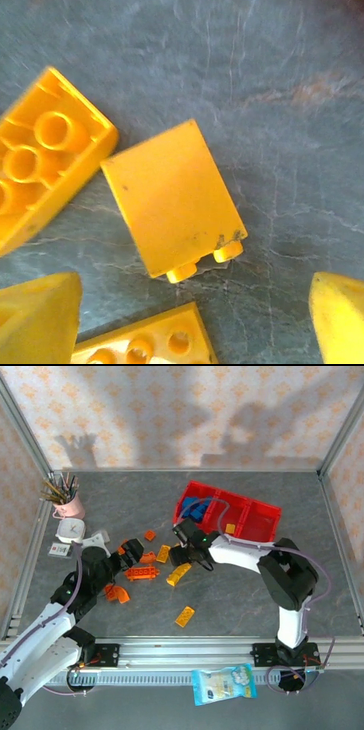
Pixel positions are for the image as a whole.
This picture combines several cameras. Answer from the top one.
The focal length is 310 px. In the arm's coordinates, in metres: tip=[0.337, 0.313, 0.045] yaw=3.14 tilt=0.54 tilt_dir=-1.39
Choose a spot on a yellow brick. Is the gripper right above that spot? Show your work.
Yellow brick: at (176, 197)
Spot straight below the gripper: (204, 265)
Gap right in the image ≈ -0.006 m
Gap up in the image ≈ 0.027 m
Image right, in the arm's axes = (cos(yaw), sin(yaw)) = (cos(3.14), sin(3.14)) = (-1.000, 0.002)
Image up, in the arm's axes = (-sin(yaw), cos(yaw)) = (-0.002, -1.000)
Move = gap right × image right + gap up × image up = -0.006 × (-1.000, 0.002) + 0.027 × (-0.002, -1.000) = (0.006, -0.027) m
New position = tip + move = (0.337, 0.313) + (0.006, -0.027) = (0.343, 0.286) m
Distance to move = √(0.006² + (-0.027)²) = 0.028 m
Lined up (within 0.02 m)? 0.028 ≥ 0.02, so no
